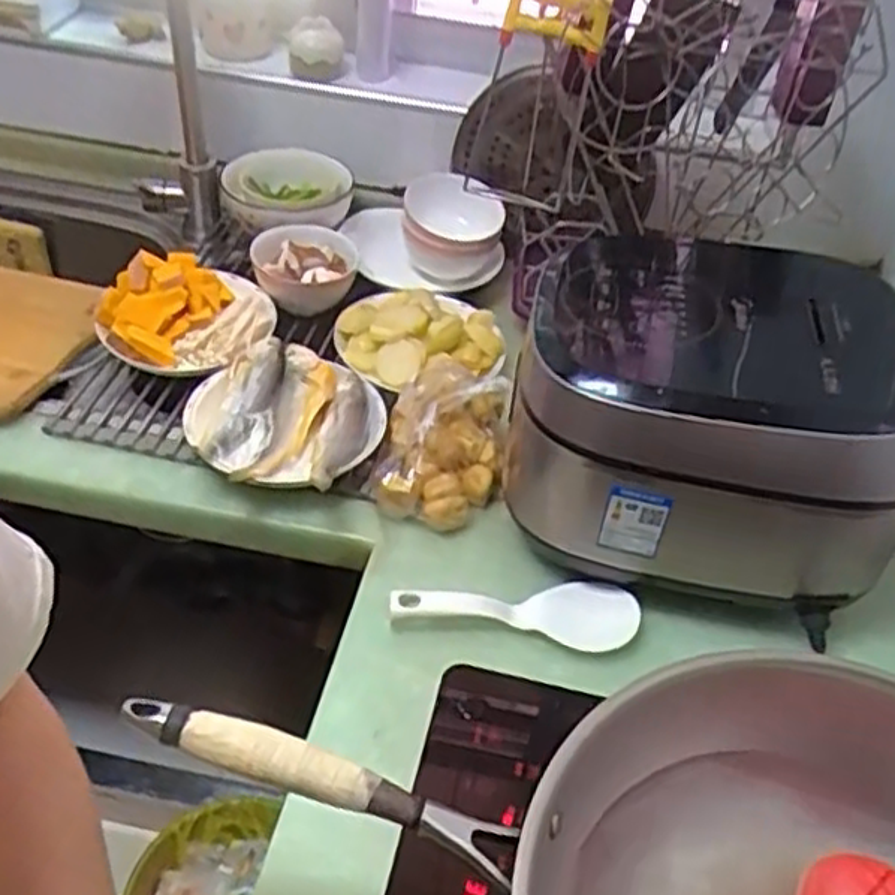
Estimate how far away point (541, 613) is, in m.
0.729
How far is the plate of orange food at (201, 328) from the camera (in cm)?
95.8
